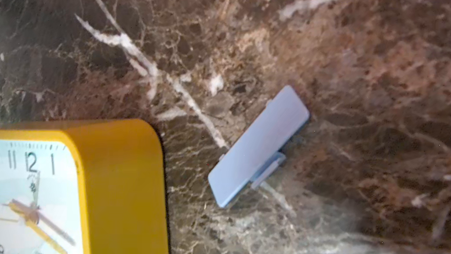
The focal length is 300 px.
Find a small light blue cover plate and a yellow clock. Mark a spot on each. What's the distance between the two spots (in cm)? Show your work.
Small light blue cover plate: at (253, 154), depth ≈ 12.5 cm
Yellow clock: at (60, 187), depth ≈ 15.0 cm
Difference in the image plane ≈ 10.1 cm
Depth difference = 15.0 - 12.5 = 2.5 cm
Distance = √(difference in the image plane² + depth difference²) = √(10.1² + 2.5²) = 10.4 cm
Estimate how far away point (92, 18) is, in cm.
17.6
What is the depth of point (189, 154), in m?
0.146
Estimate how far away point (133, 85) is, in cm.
16.2
